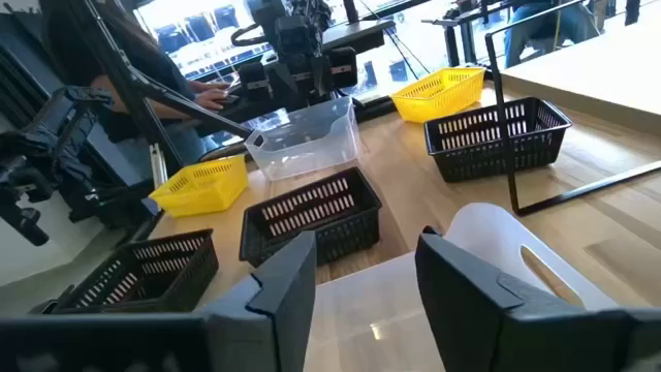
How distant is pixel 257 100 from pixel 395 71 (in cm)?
308.2

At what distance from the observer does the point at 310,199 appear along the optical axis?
0.438 m

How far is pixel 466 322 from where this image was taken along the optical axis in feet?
0.238

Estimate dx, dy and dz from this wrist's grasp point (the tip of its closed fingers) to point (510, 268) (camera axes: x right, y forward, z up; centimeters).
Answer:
(11.8, 13.5, -4.1)

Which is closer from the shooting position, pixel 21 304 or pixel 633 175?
pixel 633 175

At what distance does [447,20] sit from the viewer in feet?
7.715

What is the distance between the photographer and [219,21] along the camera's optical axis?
3.088m

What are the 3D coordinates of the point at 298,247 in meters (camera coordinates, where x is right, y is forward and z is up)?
(-0.010, 0.089, -0.016)

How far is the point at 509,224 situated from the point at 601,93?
15.21 inches

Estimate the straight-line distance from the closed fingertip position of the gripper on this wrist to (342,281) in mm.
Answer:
247

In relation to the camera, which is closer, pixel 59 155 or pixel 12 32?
pixel 59 155

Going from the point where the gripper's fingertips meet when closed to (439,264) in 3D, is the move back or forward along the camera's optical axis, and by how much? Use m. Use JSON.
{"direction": "back", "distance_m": 0.024}

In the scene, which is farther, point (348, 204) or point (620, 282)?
point (348, 204)

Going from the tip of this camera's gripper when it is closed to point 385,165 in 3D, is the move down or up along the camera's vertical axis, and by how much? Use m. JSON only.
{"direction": "up", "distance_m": 0.053}

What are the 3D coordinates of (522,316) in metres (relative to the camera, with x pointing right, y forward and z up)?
(0.032, 0.057, -0.022)

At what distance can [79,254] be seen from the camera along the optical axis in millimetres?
2944

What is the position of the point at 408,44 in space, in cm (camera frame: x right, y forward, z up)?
(71.0, 325.2, 138.5)

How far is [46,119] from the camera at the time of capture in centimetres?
68.7

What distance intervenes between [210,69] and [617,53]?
3310 millimetres

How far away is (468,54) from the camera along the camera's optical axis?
292.8 centimetres

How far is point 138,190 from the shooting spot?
0.796 m

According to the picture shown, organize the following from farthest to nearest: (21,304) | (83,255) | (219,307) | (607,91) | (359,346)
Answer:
(83,255)
(21,304)
(607,91)
(359,346)
(219,307)

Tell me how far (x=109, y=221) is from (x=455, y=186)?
12.042ft

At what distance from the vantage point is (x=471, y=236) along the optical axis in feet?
0.860

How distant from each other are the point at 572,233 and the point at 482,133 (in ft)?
0.727

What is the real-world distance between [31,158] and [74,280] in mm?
2464

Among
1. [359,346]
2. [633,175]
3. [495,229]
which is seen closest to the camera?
[495,229]
